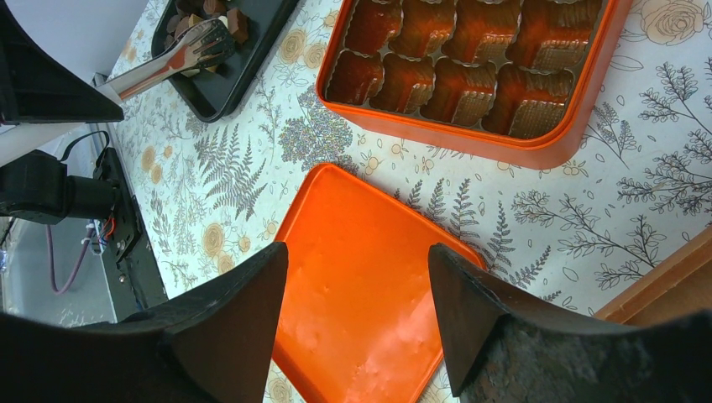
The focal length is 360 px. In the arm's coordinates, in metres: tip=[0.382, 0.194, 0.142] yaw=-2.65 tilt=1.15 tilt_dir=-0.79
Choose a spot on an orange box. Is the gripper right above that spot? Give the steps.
Orange box: at (550, 48)
Spot straight below the gripper: (462, 260)
Offset right in the image ≈ 0.070 m
Offset up in the image ≈ 0.139 m
Image right, in the arm's axes = (cos(yaw), sin(yaw)) = (cos(-2.65), sin(-2.65)) = (-0.882, -0.472)
Image up, in the arm's axes = (-sin(yaw), cos(yaw)) = (0.472, -0.882)
Move = offset right × image right + offset up × image up = 0.070 × (-0.882, -0.472) + 0.139 × (0.472, -0.882) = (0.004, -0.156) m
Target = tip + move = (0.382, 0.194) + (0.004, -0.156) = (0.386, 0.038) m
Distance to move = √(0.004² + (-0.156)²) = 0.156 m
Lined up (within 0.02 m)? 0.156 ≥ 0.02, so no
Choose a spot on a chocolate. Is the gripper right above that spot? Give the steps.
Chocolate: at (236, 17)
Spot straight below the gripper: (462, 260)
Offset right in the image ≈ -0.246 m
Offset up in the image ≈ 0.291 m
Image right, in the arm's axes = (cos(yaw), sin(yaw)) = (cos(-2.65), sin(-2.65)) = (-0.882, -0.472)
Image up, in the arm's axes = (-sin(yaw), cos(yaw)) = (0.472, -0.882)
Move = offset right × image right + offset up × image up = -0.246 × (-0.882, -0.472) + 0.291 × (0.472, -0.882) = (0.354, -0.141) m
Target = tip + move = (0.382, 0.194) + (0.354, -0.141) = (0.736, 0.053) m
Distance to move = √(0.354² + (-0.141)²) = 0.381 m
Lined up (within 0.02 m)? 0.381 ≥ 0.02, so no
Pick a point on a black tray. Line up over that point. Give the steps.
Black tray: at (211, 91)
Spot straight below the gripper: (462, 260)
Offset right in the image ≈ -0.315 m
Offset up in the image ≈ 0.224 m
Image right, in the arm's axes = (cos(yaw), sin(yaw)) = (cos(-2.65), sin(-2.65)) = (-0.882, -0.472)
Image up, in the arm's axes = (-sin(yaw), cos(yaw)) = (0.472, -0.882)
Move = offset right × image right + offset up × image up = -0.315 × (-0.882, -0.472) + 0.224 × (0.472, -0.882) = (0.384, -0.049) m
Target = tip + move = (0.382, 0.194) + (0.384, -0.049) = (0.766, 0.145) m
Distance to move = √(0.384² + (-0.049)²) = 0.387 m
Already lined up (within 0.02 m)? 0.387 ≥ 0.02, so no
